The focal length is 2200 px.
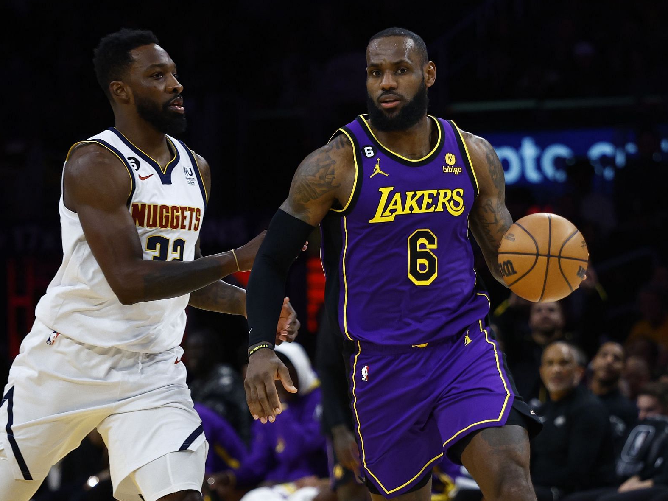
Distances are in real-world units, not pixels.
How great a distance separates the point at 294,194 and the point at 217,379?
10104 mm

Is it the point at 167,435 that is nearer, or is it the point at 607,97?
the point at 167,435

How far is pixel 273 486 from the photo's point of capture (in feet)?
55.6

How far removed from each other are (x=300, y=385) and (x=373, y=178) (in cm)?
929

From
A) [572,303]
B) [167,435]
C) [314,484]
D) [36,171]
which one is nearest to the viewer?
[167,435]

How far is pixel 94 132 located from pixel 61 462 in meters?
9.03

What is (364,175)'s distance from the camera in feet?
27.9

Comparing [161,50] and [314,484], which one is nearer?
[161,50]

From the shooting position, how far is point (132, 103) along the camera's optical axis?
30.4 feet

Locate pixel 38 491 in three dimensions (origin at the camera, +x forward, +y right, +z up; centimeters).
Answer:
(1976, -265, -217)

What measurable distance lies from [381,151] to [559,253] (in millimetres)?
809

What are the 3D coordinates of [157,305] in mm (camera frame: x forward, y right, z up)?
(8844, -707, -222)

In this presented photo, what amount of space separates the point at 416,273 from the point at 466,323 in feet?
0.91

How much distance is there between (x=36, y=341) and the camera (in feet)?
28.7

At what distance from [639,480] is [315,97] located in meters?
10.5

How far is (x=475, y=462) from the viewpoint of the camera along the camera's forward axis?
788cm

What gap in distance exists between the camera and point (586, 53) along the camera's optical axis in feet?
78.8

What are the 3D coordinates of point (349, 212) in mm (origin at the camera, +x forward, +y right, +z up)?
(8539, 59, 147)

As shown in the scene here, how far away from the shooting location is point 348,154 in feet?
28.2

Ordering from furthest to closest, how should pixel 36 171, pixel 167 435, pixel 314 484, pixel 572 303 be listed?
pixel 36 171 → pixel 572 303 → pixel 314 484 → pixel 167 435

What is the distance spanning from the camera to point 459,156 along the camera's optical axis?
28.7 feet

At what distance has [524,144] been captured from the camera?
22512 millimetres

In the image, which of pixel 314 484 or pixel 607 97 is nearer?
pixel 314 484
